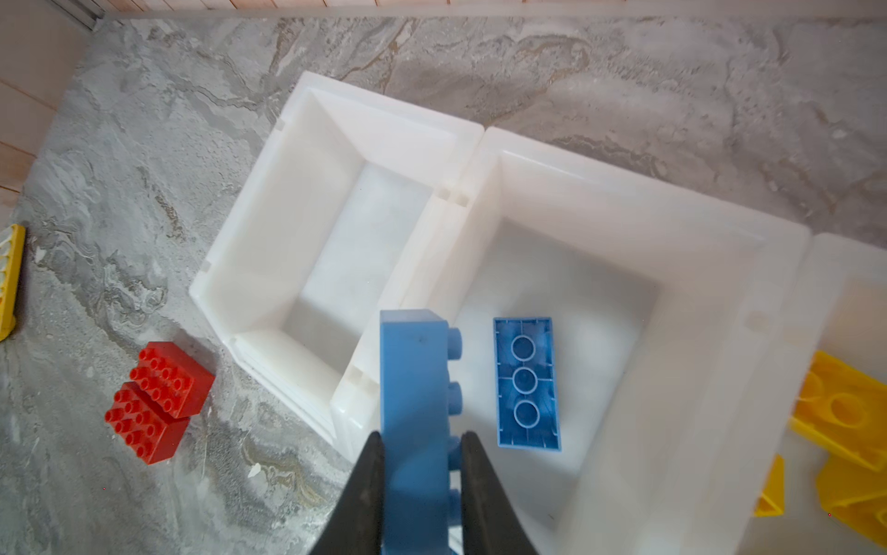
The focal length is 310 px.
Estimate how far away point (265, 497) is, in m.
0.226
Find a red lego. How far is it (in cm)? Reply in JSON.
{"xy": [152, 432], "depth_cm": 23.8}
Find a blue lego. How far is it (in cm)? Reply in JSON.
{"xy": [525, 340], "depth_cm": 17.3}
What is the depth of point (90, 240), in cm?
34.4
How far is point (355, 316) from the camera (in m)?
0.230
